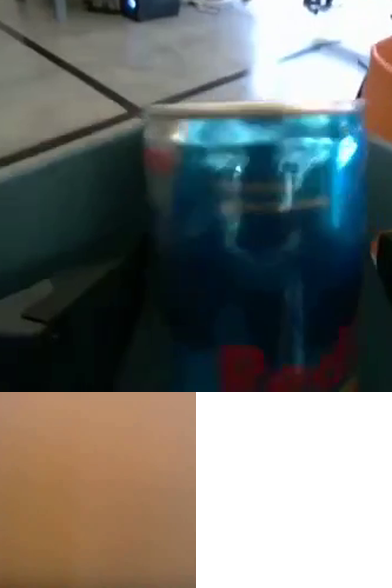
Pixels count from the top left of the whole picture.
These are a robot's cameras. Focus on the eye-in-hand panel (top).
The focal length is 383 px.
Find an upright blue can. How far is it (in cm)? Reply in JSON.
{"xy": [256, 233], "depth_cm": 8.8}
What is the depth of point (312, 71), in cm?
282.6
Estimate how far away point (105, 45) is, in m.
2.632
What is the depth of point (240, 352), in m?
0.092
